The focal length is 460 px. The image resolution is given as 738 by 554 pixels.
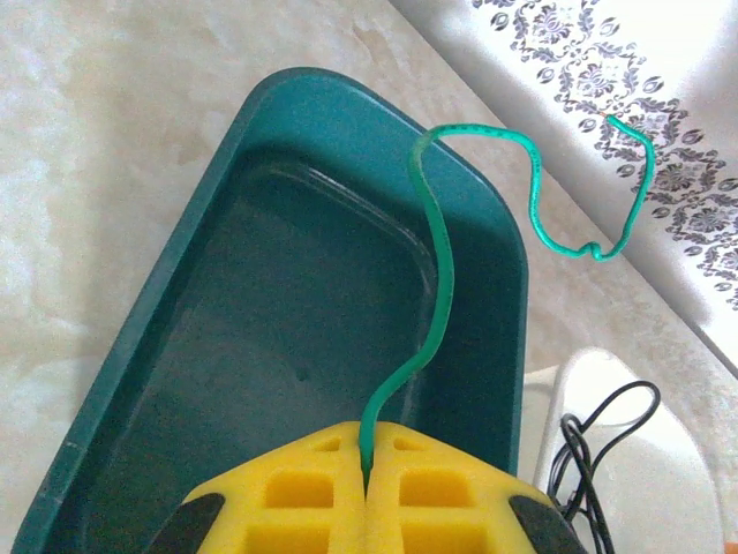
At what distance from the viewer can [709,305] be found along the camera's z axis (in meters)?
0.49

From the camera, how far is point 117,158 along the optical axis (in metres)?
0.21

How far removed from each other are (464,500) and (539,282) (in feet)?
1.05

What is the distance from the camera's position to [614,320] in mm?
408

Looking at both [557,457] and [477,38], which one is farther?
[477,38]

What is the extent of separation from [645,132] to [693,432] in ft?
0.93

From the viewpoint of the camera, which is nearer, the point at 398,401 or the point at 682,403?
the point at 398,401

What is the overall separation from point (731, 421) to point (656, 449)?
27.2 cm

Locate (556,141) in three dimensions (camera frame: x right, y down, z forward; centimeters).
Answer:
(18.2, -13.0, 42.2)

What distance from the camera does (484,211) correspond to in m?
0.25

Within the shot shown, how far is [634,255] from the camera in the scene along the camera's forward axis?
1.571 ft

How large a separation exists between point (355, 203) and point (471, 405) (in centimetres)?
12.9

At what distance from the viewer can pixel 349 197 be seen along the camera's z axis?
0.27 m

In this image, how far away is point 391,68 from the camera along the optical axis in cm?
33.8

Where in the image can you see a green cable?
[444,266]

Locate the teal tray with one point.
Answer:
(162, 312)

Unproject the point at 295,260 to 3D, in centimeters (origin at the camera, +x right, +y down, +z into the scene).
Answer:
(-3.4, -1.1, 23.8)

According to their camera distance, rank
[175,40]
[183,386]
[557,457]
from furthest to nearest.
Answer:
[557,457] → [175,40] → [183,386]

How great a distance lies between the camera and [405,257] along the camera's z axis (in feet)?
0.92
